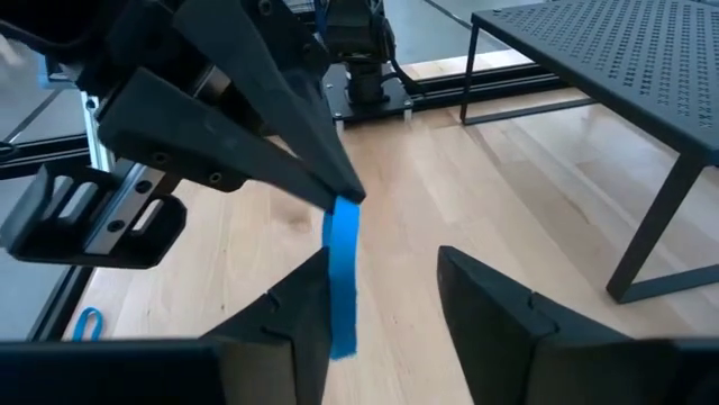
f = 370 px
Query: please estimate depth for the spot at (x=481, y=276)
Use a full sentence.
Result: The spot at (x=481, y=276) sits 8.5 cm from the camera.
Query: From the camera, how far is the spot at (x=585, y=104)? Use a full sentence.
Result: The camera is separated from the spot at (x=585, y=104) by 56.0 cm.
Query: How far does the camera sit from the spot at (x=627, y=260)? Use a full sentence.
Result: From the viewpoint of this photo, the spot at (x=627, y=260) is 28.2 cm away.
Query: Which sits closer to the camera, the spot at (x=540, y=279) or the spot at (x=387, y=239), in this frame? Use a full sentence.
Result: Between the spot at (x=540, y=279) and the spot at (x=387, y=239), the one that comes first in depth is the spot at (x=540, y=279).
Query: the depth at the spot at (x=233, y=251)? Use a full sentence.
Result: As far as I can tell, the spot at (x=233, y=251) is 38.8 cm from the camera.
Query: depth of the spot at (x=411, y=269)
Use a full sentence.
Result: The depth at the spot at (x=411, y=269) is 35.1 cm.
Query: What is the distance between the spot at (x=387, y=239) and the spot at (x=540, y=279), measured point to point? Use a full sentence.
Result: The spot at (x=540, y=279) lies at a distance from the spot at (x=387, y=239) of about 14.9 cm.
